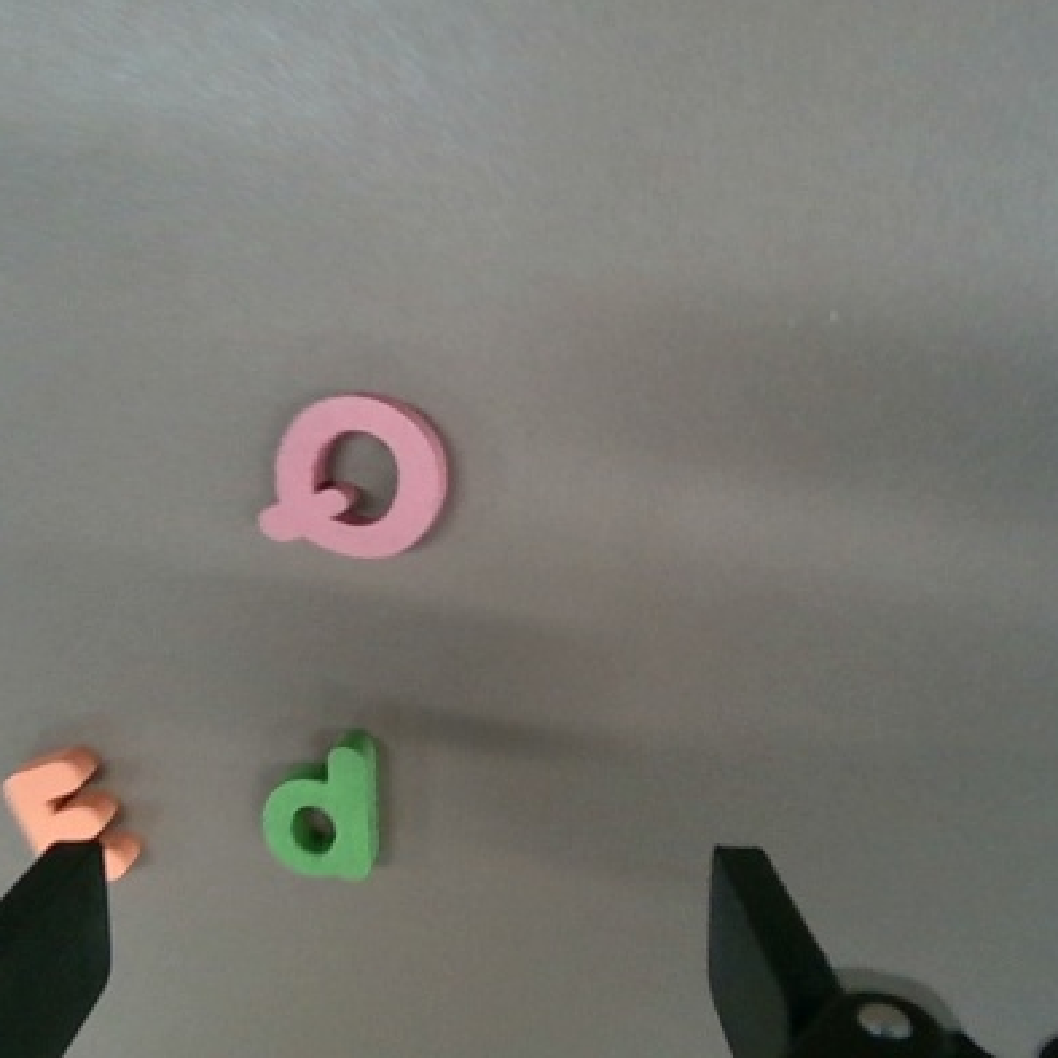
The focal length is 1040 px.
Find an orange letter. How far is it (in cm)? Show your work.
Location: (68, 806)
Edges: (26, 844), (118, 798)
Size in pixels = √((118 − 26)² + (844 − 798)²) = 103 px
True size ≈ 2.4 cm
Distance = focal length × true size ÷ size in pixels = 1040 × 2.4 ÷ 103 = 24.2 cm
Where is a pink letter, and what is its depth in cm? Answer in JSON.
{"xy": [361, 473], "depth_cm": 20.8}
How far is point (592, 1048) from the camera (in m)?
0.24
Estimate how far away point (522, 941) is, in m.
0.23
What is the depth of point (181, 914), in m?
0.25
